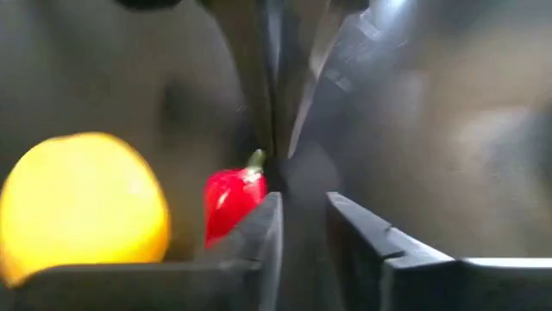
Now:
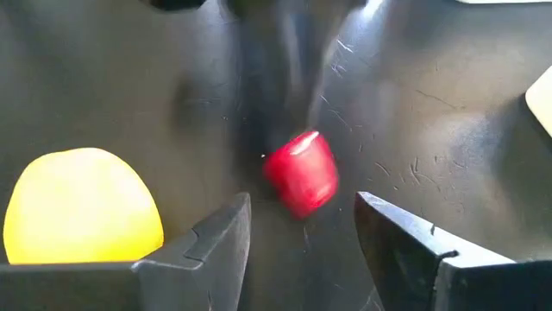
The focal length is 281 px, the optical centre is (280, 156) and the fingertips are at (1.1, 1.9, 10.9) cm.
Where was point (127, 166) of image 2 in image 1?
[131, 154]
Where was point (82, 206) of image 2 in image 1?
[79, 196]
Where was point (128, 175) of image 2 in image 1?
[133, 165]
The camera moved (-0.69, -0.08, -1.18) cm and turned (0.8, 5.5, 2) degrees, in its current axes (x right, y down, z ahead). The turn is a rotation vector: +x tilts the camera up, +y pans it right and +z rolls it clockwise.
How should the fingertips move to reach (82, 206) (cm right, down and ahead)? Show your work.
Match in image 1: (79, 196)
Lens distortion: small
Corrected for the turn = (79, 196) rotated by (-0.8, -5.5, -2) degrees = (36, 211)
Shift in x = 36 − 82 = -46 px
Pixels from centre = 36 − 280 = -244 px
Depth = (focal length × move right − pixels from centre × move ahead) / shift = (281 × (-0.69) − (-244) × (-1.18)) / (-46) = (-193.89 − 287.92) / (-46) = -481.81 / (-46) = 10.5 cm
Right of the camera = (x − centre x) × depth / focal length = (82 − 280) × 10.5 / 281 = -7.4 cm
Down from the camera = (y − centre y) × depth / focal length = (206 − 156) × 10.5 / 281 = 1.9 cm
From the fingertips = (right, down, depth) − fingertips = (-7.4, 1.9, 10.5) − (1.1, 1.9, 10.9) = (-8.5, 0.0, -0.4) cm
Would the fingertips close on that exact spot? no
